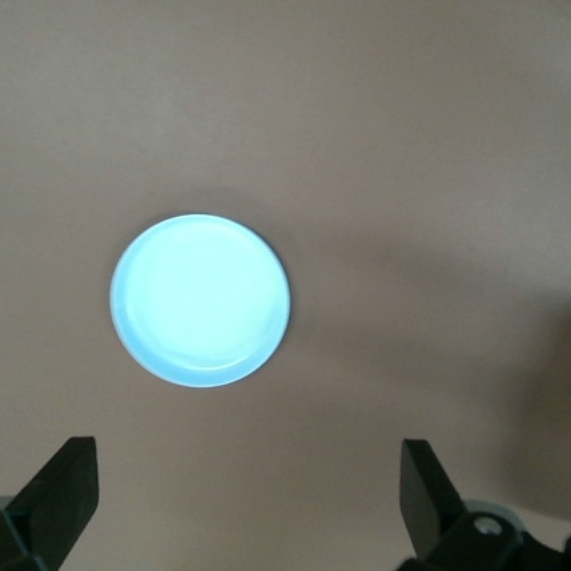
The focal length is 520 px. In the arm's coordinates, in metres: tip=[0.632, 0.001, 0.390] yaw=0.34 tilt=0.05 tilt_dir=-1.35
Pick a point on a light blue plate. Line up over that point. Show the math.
Light blue plate: pixel (198, 284)
Spot straight below the gripper: (273, 282)
Offset right in the picture ≈ -0.080 m
Offset up in the picture ≈ -0.001 m
Picture right, in the arm's axes = (cos(yaw), sin(yaw)) = (cos(0.34), sin(0.34)) = (0.943, 0.333)
Picture up, in the arm's axes = (-sin(yaw), cos(yaw)) = (-0.333, 0.943)
Move = offset right × picture right + offset up × picture up = -0.080 × (0.943, 0.333) + (-0.001) × (-0.333, 0.943) = (-0.075, -0.028) m
Target = tip + move = (0.632, 0.001) + (-0.075, -0.028) = (0.557, -0.027) m
Length of the move = √((-0.075)² + (-0.028)²) = 0.080 m
Lined up before moving (within 0.02 m)? 0.080 ≥ 0.02, so no
